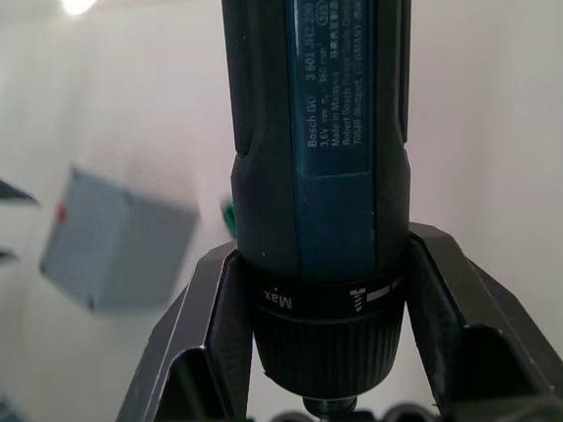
Depth of point (348,29) from the viewer, in millimeters? Answer in JSON.
Answer:
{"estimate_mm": 60}
Depth of point (357,89) from the viewer, in millimeters? Answer in JSON.
Answer:
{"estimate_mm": 62}
Depth of point (287,57) from the viewer, in millimeters? Answer in JSON.
Answer:
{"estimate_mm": 62}
